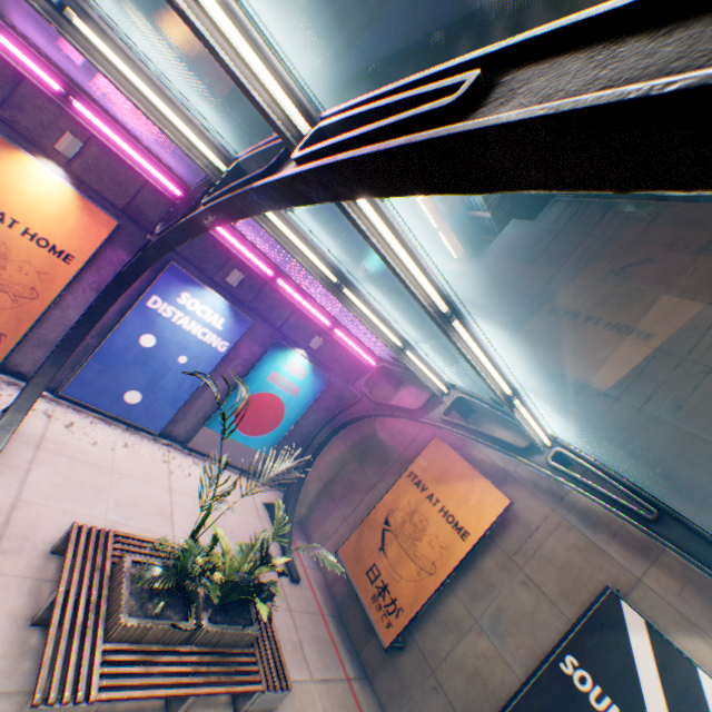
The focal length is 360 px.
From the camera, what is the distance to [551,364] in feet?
32.7

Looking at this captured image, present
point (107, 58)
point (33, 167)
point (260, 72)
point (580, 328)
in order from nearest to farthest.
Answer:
1. point (260, 72)
2. point (107, 58)
3. point (33, 167)
4. point (580, 328)

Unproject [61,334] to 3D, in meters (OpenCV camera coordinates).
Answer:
(-7.06, -0.52, 8.54)

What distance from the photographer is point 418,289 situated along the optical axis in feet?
14.2

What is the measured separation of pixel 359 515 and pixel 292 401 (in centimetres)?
429

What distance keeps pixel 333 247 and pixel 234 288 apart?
337 centimetres

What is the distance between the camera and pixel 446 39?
8.62 m

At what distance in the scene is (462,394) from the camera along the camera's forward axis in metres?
9.34

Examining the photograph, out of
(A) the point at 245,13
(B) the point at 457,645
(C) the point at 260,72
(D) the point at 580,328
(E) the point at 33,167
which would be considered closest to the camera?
(C) the point at 260,72

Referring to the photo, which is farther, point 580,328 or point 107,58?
point 580,328

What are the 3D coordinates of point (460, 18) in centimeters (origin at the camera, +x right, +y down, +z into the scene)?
(213, -691, 729)

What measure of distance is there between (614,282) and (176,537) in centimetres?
1311

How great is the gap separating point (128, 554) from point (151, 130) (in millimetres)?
8495

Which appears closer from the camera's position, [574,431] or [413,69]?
[574,431]

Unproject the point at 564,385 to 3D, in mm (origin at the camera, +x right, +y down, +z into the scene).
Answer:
(5521, 780, 9422)

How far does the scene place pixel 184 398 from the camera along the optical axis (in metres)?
10.4

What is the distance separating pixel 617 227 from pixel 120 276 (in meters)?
13.5

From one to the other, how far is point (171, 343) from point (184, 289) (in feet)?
4.97

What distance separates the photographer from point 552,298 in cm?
1104

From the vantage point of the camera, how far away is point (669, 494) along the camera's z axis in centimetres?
705

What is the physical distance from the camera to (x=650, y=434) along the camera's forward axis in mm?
7742

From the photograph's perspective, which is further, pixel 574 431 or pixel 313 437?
pixel 313 437

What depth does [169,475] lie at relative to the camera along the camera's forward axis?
31.7ft
